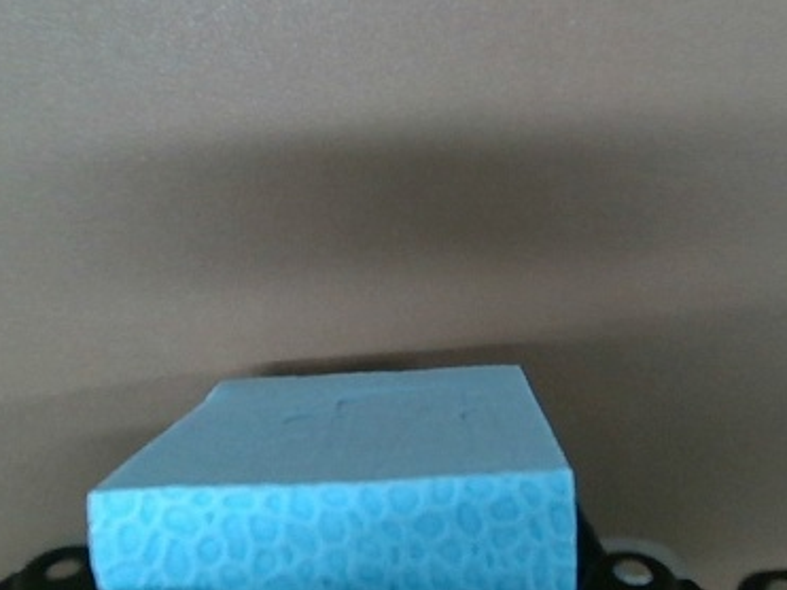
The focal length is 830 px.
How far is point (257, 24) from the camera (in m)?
0.164
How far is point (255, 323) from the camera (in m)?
0.174
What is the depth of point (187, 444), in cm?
11.9
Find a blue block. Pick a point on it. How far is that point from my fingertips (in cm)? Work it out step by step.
Where the fingertips would meet: at (370, 485), depth: about 16.4 cm
Blue block: at (310, 510), depth: about 10.0 cm
Forward = object depth - fingertip depth = 10.0 - 16.4 = -6.4 cm
Right of the fingertips: about -0.3 cm
Down from the fingertips: about -2.1 cm
Distance = sqrt(forward^2 + right^2 + down^2) = sqrt((-6.4)^2 + (-0.3)^2 + (-2.1)^2) = 6.7 cm
